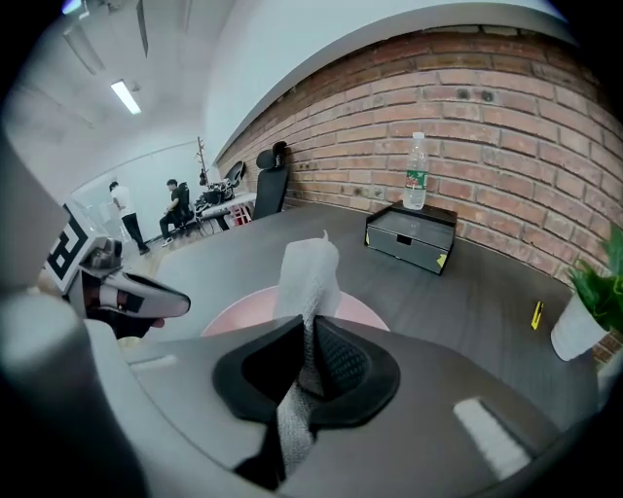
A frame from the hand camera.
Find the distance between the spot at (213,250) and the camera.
0.442 metres
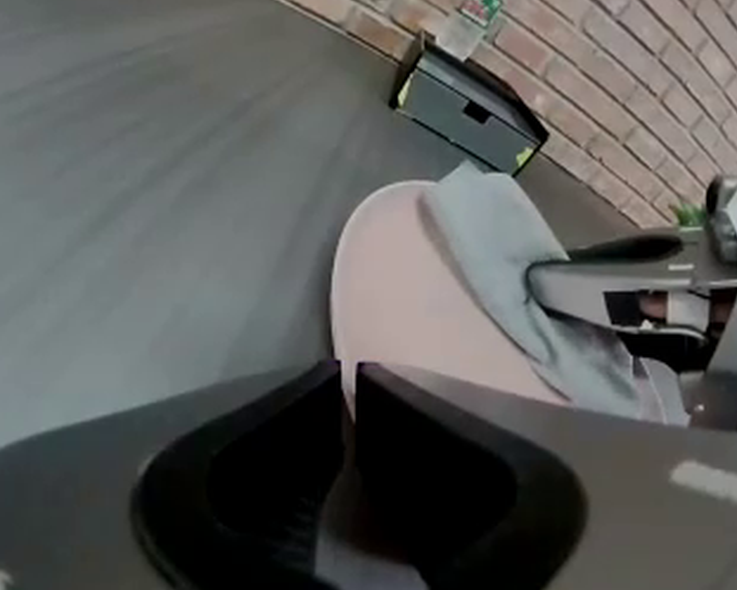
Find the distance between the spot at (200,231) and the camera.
0.164 metres
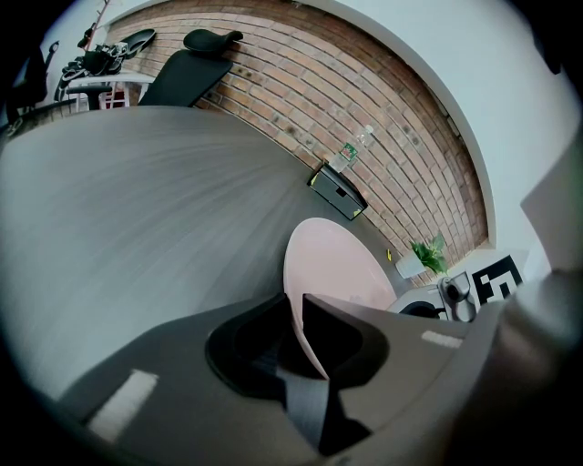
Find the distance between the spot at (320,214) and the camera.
0.328 metres
